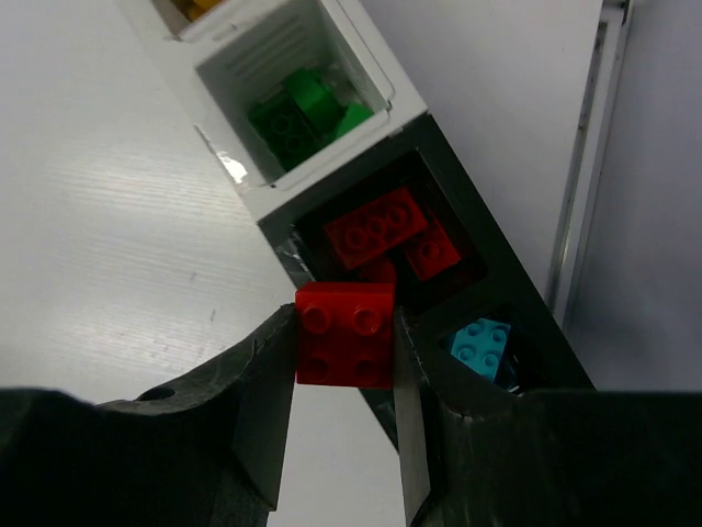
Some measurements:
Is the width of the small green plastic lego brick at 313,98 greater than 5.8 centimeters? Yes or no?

no

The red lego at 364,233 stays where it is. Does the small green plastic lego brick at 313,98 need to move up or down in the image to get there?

down

